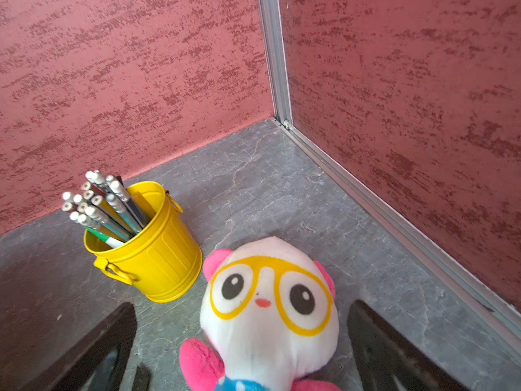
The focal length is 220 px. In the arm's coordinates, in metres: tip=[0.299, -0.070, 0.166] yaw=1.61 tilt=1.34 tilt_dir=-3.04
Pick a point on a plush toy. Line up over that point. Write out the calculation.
Plush toy: pixel (269, 314)
Spot straight below the gripper: (271, 370)
Gap right in the image ≈ 0.004 m
Gap up in the image ≈ 0.031 m
Image right, in the arm's axes = (cos(yaw), sin(yaw)) = (cos(1.61), sin(1.61)) = (-0.039, 0.999)
Image up, in the arm's axes = (-sin(yaw), cos(yaw)) = (-0.999, -0.039)
Move = gap right × image right + gap up × image up = 0.004 × (-0.039, 0.999) + 0.031 × (-0.999, -0.039) = (-0.031, 0.003) m
New position = tip + move = (0.299, -0.070) + (-0.031, 0.003) = (0.268, -0.067) m
Length of the move = √((-0.031)² + 0.003²) = 0.031 m
Already lined up (within 0.02 m)? 0.031 ≥ 0.02, so no
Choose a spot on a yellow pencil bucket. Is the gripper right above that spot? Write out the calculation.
Yellow pencil bucket: pixel (156, 262)
Spot straight below the gripper: (271, 370)
Gap right in the image ≈ -0.113 m
Gap up in the image ≈ 0.097 m
Image right, in the arm's axes = (cos(yaw), sin(yaw)) = (cos(1.61), sin(1.61)) = (-0.039, 0.999)
Image up, in the arm's axes = (-sin(yaw), cos(yaw)) = (-0.999, -0.039)
Move = gap right × image right + gap up × image up = -0.113 × (-0.039, 0.999) + 0.097 × (-0.999, -0.039) = (-0.092, -0.117) m
New position = tip + move = (0.299, -0.070) + (-0.092, -0.117) = (0.207, -0.187) m
Length of the move = √((-0.092)² + (-0.117)²) = 0.149 m
Lined up (within 0.02 m)? 0.149 ≥ 0.02, so no
